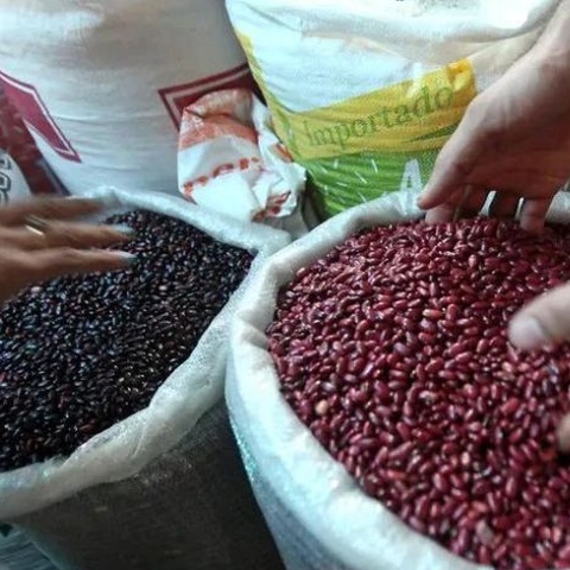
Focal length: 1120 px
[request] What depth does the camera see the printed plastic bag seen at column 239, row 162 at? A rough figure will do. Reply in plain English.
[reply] The depth is 1.3 meters.
